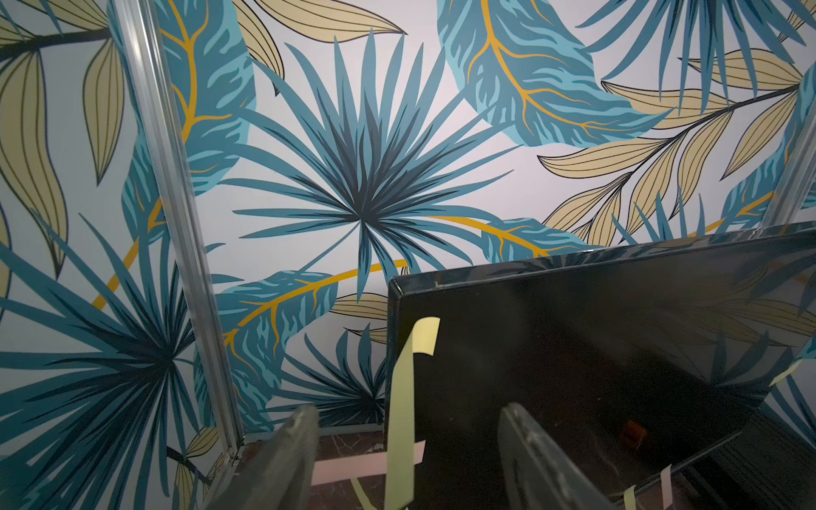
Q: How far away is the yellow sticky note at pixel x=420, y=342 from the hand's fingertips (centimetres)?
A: About 4.9 cm.
